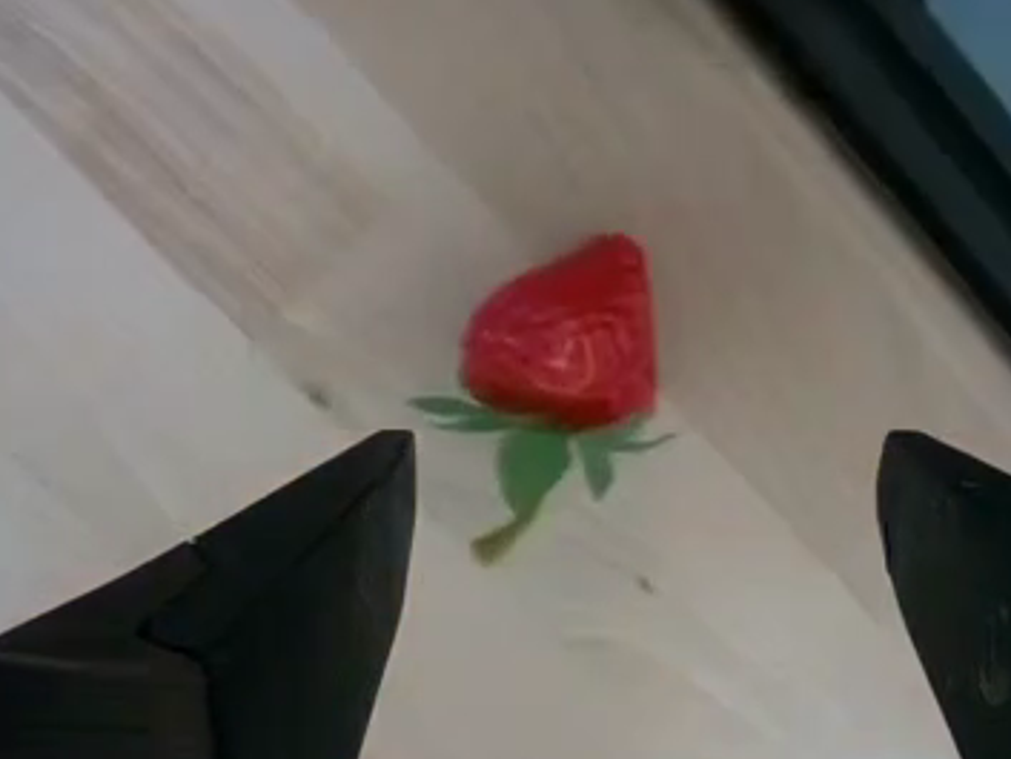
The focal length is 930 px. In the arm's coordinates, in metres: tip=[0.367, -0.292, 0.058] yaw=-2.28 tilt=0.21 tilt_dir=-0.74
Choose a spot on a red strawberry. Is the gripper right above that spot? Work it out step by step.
Red strawberry: pixel (568, 333)
Going straight down, the gripper lands at: (636, 410)
Offset right in the image ≈ -0.010 m
Offset up in the image ≈ 0.013 m
Image right, in the arm's axes = (cos(yaw), sin(yaw)) = (cos(-2.28), sin(-2.28)) = (-0.651, -0.759)
Image up, in the arm's axes = (-sin(yaw), cos(yaw)) = (0.759, -0.651)
Move = offset right × image right + offset up × image up = -0.010 × (-0.651, -0.759) + 0.013 × (0.759, -0.651) = (0.016, -0.001) m
Goal = tip + move = (0.367, -0.292) + (0.016, -0.001) = (0.383, -0.293) m
Length of the move = √(0.016² + (-0.001)²) = 0.016 m
Lined up (within 0.02 m)? 0.016 < 0.02, so yes
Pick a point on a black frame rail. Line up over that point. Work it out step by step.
Black frame rail: pixel (992, 161)
Going straight down, the gripper lands at: (636, 410)
Offset right in the image ≈ 0.059 m
Offset up in the image ≈ 0.037 m
Image right, in the arm's axes = (cos(yaw), sin(yaw)) = (cos(-2.28), sin(-2.28)) = (-0.651, -0.759)
Image up, in the arm's axes = (-sin(yaw), cos(yaw)) = (0.759, -0.651)
Move = offset right × image right + offset up × image up = 0.059 × (-0.651, -0.759) + 0.037 × (0.759, -0.651) = (-0.010, -0.069) m
Goal = tip + move = (0.367, -0.292) + (-0.010, -0.069) = (0.357, -0.361) m
Length of the move = √((-0.010)² + (-0.069)²) = 0.070 m
Lined up before the move (within 0.02 m)? 0.070 ≥ 0.02, so no
